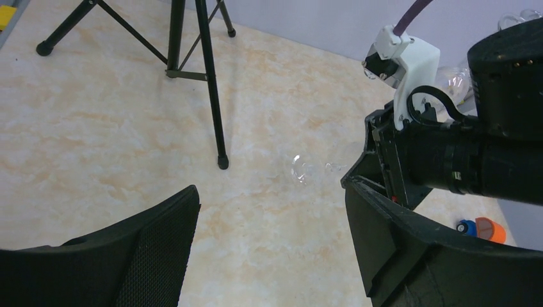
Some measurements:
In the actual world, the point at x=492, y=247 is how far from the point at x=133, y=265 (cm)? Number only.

9.3

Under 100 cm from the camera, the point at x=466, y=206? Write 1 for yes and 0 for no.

1

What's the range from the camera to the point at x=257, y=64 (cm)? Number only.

63.1

